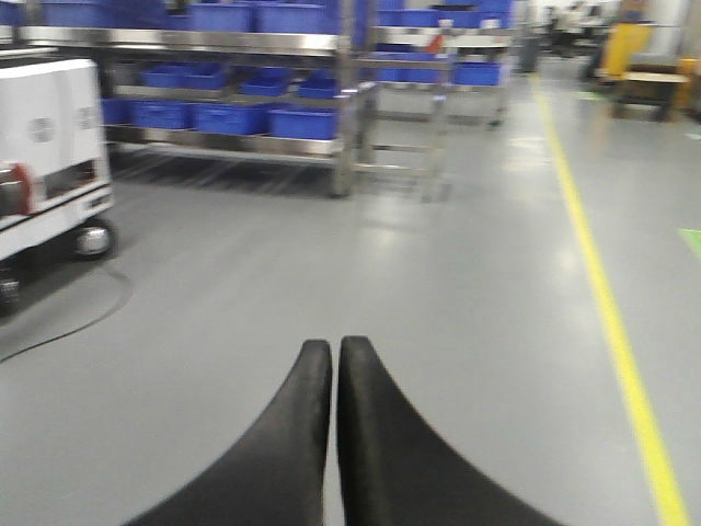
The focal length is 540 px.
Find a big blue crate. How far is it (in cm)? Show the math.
Location: (290, 123)
Edges: (271, 121), (337, 125)
Size in pixels = sqrt((337 - 271)^2 + (125 - 121)^2) = 66 px
Physical size: about 37.1 cm
Depth = focal length * physical size / size in pixels = 540 * 37.1 / 66 = 303.5 cm
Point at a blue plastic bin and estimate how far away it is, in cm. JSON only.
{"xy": [237, 21], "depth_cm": 302.0}
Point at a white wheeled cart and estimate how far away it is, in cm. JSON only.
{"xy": [55, 169], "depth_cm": 207.5}
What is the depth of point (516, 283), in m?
2.219
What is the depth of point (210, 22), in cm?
307.9
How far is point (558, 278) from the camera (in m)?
2.265
